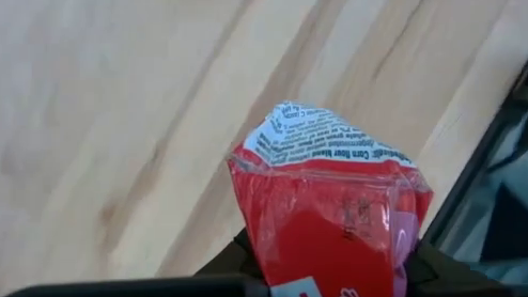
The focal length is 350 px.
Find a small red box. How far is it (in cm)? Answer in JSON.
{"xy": [330, 225], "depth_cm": 6.3}
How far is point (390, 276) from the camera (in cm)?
6.0
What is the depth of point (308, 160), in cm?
7.3
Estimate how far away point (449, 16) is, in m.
0.282
